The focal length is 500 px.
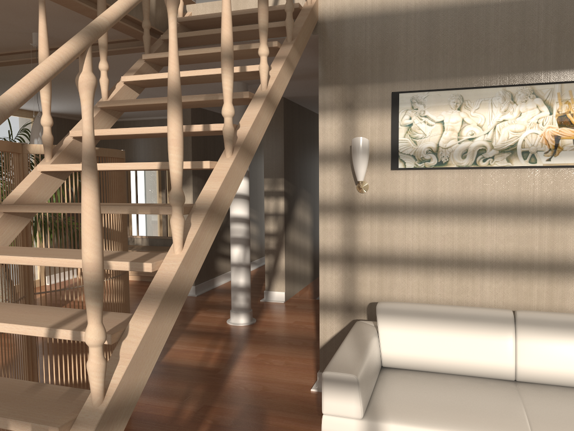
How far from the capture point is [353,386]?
222 centimetres

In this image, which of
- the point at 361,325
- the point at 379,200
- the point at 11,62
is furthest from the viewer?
the point at 11,62

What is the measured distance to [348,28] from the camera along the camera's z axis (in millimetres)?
3216

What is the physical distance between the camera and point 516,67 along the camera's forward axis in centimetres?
293

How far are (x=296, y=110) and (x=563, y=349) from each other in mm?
4413

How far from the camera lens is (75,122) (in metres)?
7.50

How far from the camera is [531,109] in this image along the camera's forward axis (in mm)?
2907

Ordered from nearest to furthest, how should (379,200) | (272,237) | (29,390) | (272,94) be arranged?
(29,390)
(272,94)
(379,200)
(272,237)

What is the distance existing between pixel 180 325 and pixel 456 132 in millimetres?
3292

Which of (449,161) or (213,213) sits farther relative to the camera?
(449,161)

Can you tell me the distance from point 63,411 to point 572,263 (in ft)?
9.12

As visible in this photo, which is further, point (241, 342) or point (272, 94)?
point (241, 342)

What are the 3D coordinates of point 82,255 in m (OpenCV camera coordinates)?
(-0.52, 0.10, 1.26)

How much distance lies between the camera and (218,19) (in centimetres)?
332

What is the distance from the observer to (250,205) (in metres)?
8.00

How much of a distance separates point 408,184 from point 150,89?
10.5 ft

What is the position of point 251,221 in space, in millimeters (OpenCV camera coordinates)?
(-568, 104, 8057)

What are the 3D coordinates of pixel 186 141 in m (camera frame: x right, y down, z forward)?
(-1.24, -0.92, 6.16)

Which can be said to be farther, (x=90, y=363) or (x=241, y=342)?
(x=241, y=342)

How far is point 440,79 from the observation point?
3.06m

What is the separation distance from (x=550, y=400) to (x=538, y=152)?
4.55 feet

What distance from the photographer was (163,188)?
7.52m

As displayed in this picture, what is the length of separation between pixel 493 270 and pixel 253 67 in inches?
73.7
